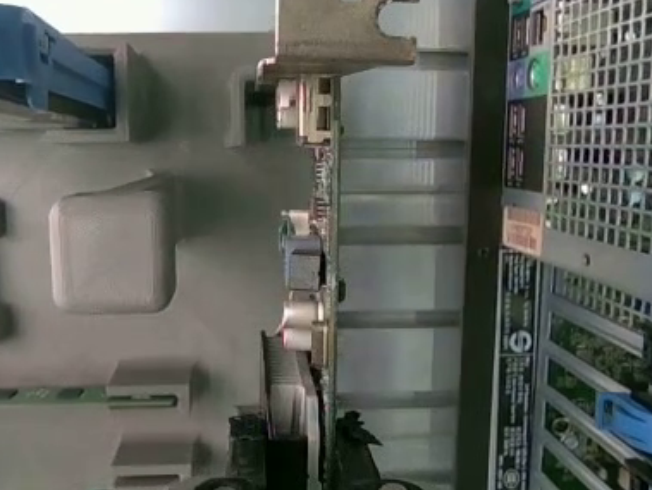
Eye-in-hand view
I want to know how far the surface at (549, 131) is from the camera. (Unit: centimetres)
25.9cm.
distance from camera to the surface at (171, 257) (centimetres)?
Maybe 17.0cm.
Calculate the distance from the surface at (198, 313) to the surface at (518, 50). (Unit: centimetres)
About 17.9cm.
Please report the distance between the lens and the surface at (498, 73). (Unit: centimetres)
29.5cm or so.
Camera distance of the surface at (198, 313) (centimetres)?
I'd estimate 30.7cm.
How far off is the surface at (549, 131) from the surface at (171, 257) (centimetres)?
Just about 15.8cm.
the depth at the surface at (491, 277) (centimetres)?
Close to 30.9cm.
